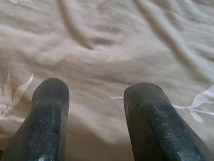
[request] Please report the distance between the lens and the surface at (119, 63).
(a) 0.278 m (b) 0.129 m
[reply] a
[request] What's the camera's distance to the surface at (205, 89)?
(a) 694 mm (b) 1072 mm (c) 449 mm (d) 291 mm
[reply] d
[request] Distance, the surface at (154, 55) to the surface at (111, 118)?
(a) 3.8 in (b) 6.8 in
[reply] a
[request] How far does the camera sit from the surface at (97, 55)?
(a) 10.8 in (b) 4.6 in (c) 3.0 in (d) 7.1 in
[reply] a
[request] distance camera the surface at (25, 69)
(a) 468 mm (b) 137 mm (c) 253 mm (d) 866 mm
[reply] c
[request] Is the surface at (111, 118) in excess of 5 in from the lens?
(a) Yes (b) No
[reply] a
